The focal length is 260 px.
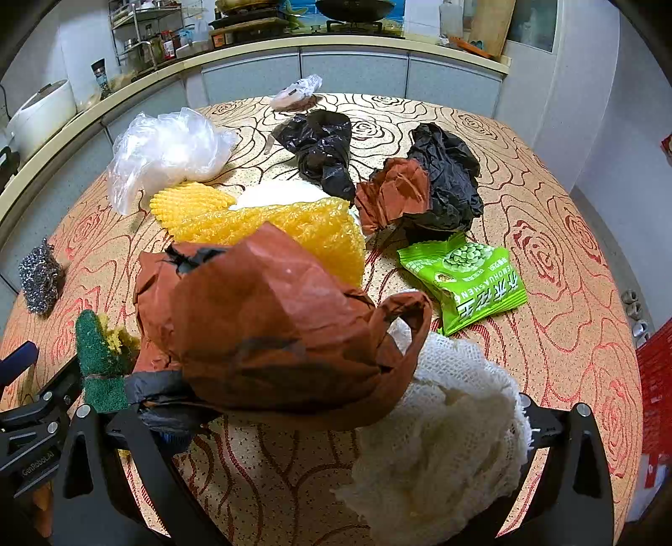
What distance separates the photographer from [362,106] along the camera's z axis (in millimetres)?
306

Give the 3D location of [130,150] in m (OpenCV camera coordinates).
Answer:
(-0.157, -0.097, 0.136)

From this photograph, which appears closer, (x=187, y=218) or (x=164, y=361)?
(x=164, y=361)

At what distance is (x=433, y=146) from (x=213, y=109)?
400 millimetres

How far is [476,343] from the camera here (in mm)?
114

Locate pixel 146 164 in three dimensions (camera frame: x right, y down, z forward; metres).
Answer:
(-0.141, -0.084, 0.143)

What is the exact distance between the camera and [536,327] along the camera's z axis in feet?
0.380

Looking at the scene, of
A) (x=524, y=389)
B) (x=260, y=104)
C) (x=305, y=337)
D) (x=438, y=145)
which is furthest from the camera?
(x=260, y=104)

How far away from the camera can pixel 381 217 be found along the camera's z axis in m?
0.128

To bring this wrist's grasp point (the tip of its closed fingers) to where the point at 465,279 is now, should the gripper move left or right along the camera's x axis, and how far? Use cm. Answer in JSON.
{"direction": "right", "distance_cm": 6.6}

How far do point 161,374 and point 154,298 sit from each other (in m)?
0.020

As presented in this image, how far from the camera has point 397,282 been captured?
5.38 inches

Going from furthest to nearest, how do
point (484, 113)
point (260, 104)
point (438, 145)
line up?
point (484, 113), point (260, 104), point (438, 145)

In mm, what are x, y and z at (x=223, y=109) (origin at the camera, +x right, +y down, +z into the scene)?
(-184, -277, 336)

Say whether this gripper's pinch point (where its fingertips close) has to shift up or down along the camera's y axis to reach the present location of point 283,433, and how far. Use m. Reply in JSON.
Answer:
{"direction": "down", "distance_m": 0.029}

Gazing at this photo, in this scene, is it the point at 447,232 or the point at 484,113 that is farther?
the point at 484,113

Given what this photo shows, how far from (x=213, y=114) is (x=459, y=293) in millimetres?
431

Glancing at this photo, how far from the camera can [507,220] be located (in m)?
0.168

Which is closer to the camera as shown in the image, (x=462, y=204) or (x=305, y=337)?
(x=305, y=337)

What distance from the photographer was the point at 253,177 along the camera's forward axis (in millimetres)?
199

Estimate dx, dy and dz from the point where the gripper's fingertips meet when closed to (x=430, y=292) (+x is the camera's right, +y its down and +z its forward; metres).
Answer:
(0.050, -0.028, 0.002)

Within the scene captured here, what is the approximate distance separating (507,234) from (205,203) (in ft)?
0.707

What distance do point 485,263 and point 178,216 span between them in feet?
0.627

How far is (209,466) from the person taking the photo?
8.0cm

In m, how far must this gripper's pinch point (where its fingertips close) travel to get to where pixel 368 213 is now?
0.071

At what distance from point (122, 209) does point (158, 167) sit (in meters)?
0.046

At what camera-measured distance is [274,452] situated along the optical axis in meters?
0.088
